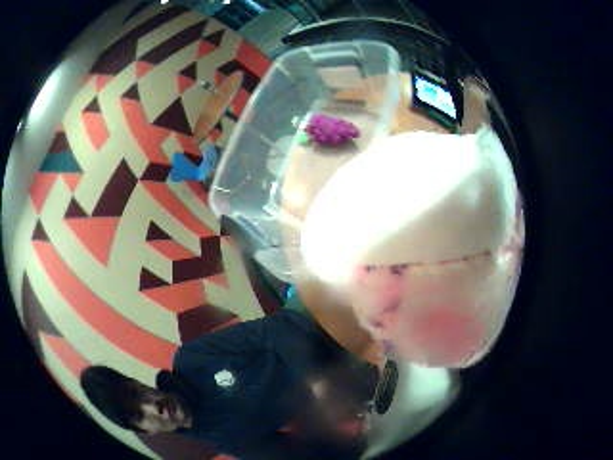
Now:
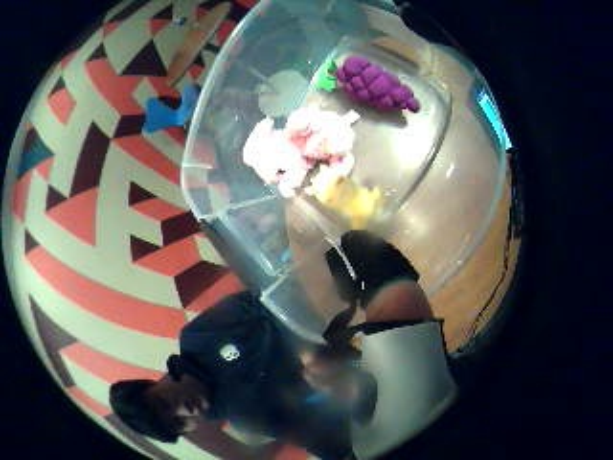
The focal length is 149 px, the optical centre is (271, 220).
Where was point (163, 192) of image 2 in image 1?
[179, 235]
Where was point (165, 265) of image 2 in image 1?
[170, 301]
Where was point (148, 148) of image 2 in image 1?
[170, 195]
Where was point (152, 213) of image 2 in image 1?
[166, 252]
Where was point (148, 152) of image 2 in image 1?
[170, 198]
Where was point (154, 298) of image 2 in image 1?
[153, 328]
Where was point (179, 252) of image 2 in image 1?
[185, 292]
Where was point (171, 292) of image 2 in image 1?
[172, 326]
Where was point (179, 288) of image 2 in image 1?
[180, 325]
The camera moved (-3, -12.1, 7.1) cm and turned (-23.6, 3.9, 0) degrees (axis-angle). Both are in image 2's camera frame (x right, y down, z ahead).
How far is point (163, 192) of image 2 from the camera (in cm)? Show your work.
In image 1: (179, 235)
Lens distortion: too large to triangulate
Depth ~ 113.9 cm
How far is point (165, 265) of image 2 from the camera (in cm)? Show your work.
In image 1: (170, 301)
Lens distortion: too large to triangulate
Depth ~ 90.5 cm
